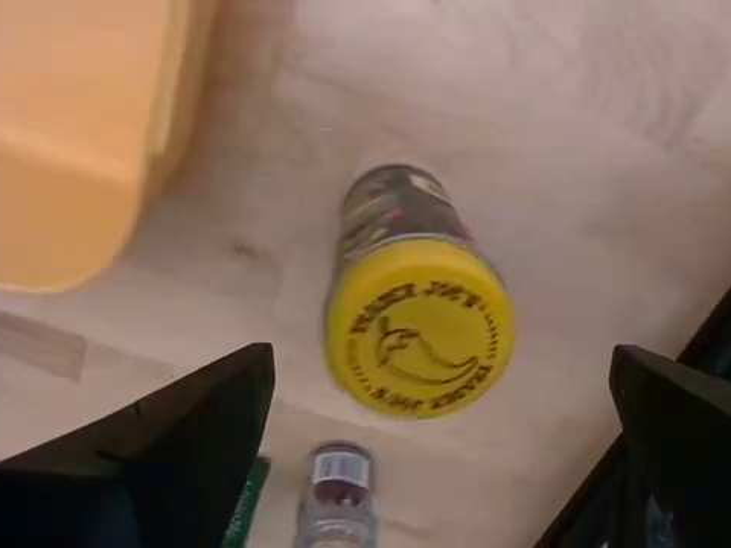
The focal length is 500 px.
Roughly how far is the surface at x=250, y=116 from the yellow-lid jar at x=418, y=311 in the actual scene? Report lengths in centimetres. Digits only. 12.7
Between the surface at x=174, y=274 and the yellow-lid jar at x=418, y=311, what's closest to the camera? yellow-lid jar at x=418, y=311
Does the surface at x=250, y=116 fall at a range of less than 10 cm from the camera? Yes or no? no
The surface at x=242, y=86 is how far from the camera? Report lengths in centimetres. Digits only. 20.0
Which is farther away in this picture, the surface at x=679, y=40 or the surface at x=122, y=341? surface at x=122, y=341
